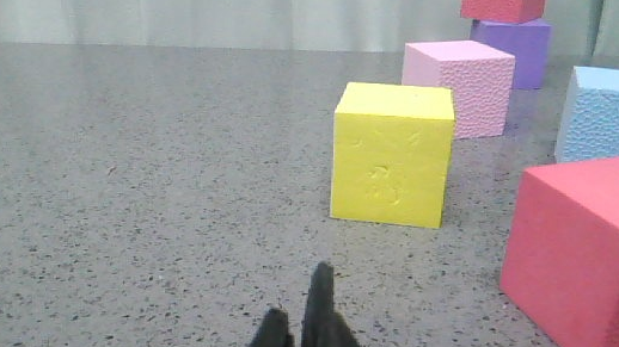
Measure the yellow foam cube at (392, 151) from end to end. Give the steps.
Physical span ≈ 7.9 cm
Endpoints: (388, 222), (396, 85)
Apparent span = √((396 − 388)² + (222 − 85)²) = 137 px
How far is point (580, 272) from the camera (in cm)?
21.5
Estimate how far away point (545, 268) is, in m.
0.233
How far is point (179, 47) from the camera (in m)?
0.730
